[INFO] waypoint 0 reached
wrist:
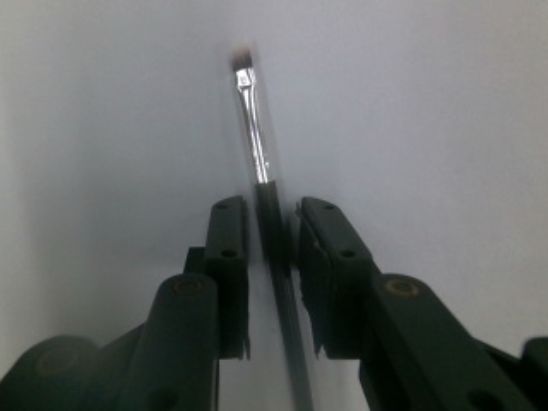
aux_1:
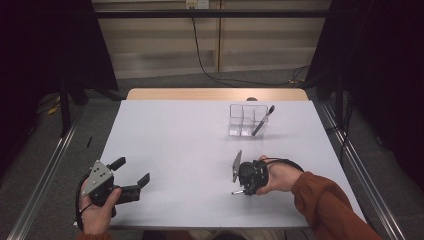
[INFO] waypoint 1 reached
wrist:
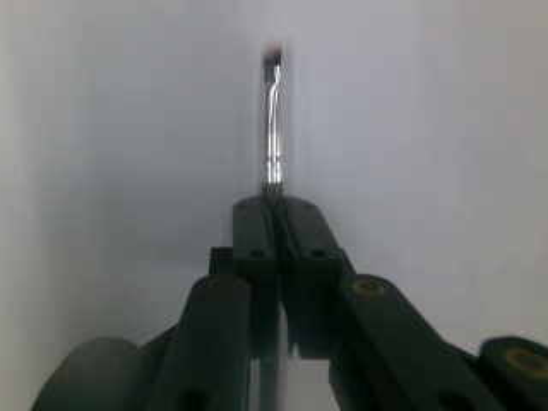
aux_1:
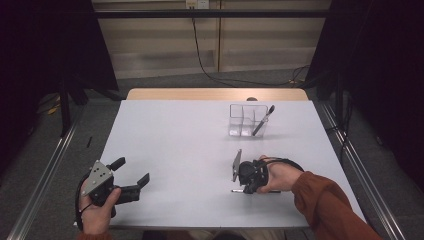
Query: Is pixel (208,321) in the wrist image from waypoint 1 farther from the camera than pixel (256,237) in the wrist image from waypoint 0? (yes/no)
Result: No.
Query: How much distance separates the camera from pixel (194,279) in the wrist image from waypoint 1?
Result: 11.3 cm.
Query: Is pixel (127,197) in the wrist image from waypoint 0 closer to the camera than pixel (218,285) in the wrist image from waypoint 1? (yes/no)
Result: No.
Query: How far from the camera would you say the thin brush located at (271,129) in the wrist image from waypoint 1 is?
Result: 10.4 cm.
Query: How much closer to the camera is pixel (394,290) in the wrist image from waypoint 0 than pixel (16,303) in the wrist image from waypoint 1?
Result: 4.4 cm.
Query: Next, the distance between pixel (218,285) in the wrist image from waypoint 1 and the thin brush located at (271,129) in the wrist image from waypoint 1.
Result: 5.2 cm.
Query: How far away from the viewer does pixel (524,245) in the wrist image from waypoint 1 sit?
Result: 11.5 cm.
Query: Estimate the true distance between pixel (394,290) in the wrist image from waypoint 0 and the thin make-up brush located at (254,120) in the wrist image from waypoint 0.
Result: 5.9 cm.
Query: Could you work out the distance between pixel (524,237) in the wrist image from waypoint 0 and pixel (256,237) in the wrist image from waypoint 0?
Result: 8.1 cm.
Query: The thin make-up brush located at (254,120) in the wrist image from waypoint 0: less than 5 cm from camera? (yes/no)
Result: No.
